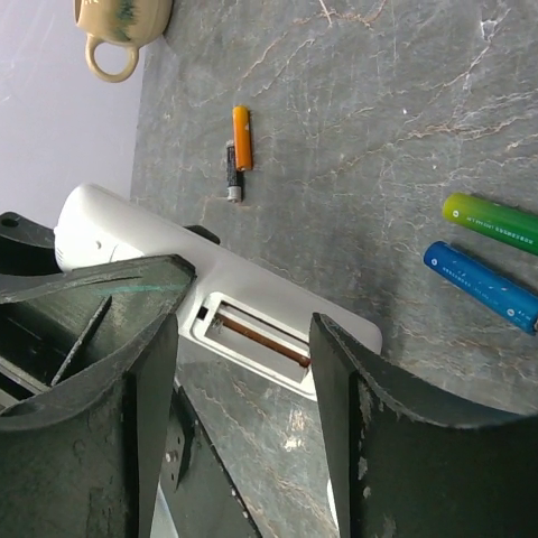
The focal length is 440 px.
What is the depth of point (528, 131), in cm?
13.3
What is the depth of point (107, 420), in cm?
7.5
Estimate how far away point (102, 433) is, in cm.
7.2
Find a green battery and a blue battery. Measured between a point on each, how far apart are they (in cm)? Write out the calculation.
Green battery: at (516, 230), depth ~ 12.6 cm
Blue battery: at (488, 286), depth ~ 13.4 cm
Difference in the image plane ~ 1.7 cm
Depth difference = 13.4 - 12.6 = 0.8 cm
Straight-line distance = sqrt(difference in the image plane**2 + depth difference**2) = sqrt(1.7**2 + 0.8**2) = 1.9 cm
